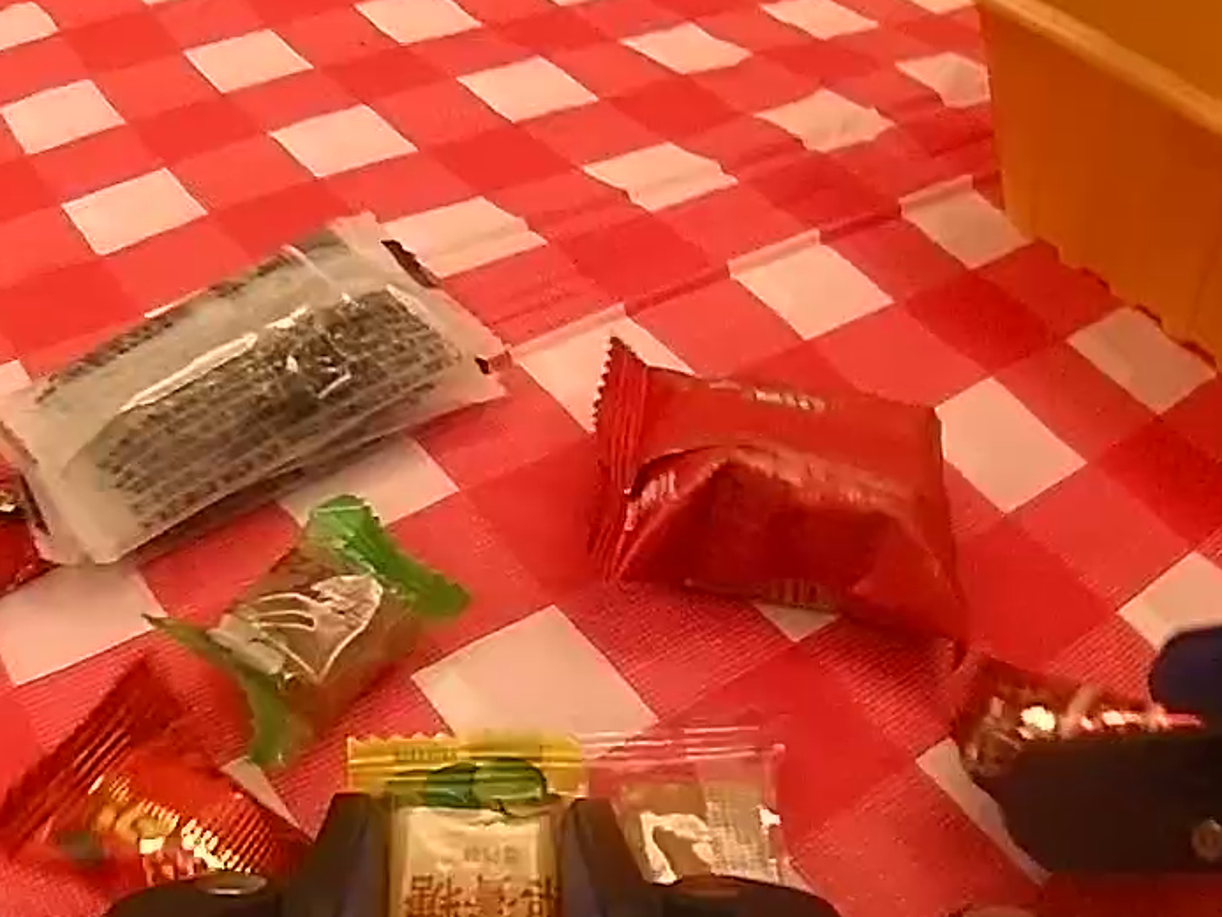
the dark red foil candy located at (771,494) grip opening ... 3.4 centimeters
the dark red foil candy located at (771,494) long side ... 5.6 centimeters
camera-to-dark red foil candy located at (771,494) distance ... 19.3 centimeters
